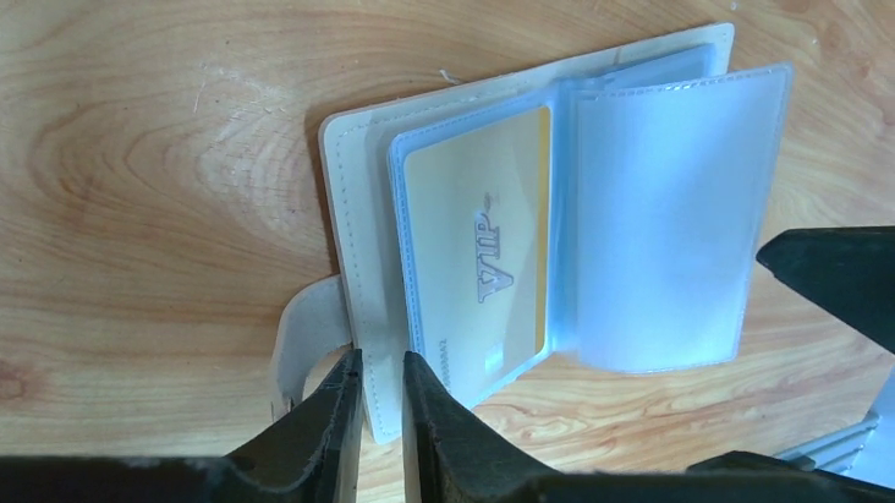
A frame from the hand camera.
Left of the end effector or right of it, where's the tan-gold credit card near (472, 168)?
Right.

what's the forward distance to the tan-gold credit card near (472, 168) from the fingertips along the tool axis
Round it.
Approximately 0.03 metres.

